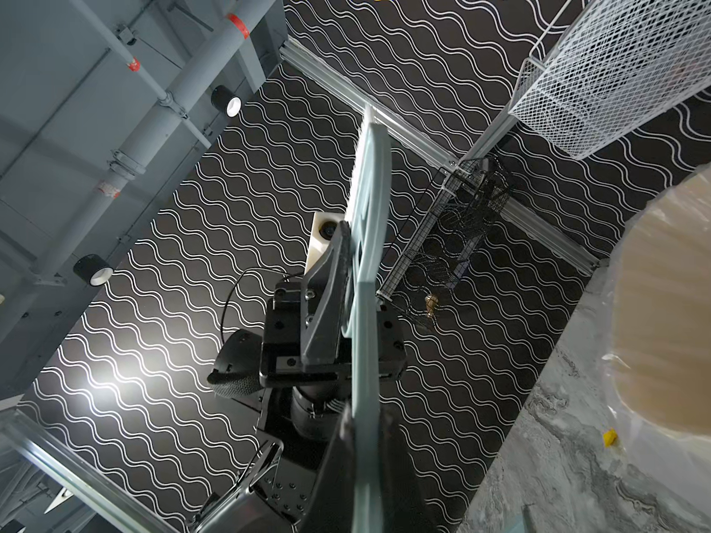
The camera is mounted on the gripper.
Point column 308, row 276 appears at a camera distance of 21.9 cm.
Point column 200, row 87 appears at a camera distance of 198.8 cm.
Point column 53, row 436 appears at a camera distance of 67.1 cm.
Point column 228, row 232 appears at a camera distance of 72.6 cm.
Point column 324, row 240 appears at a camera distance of 26.2 cm.
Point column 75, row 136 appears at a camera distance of 222.7 cm.
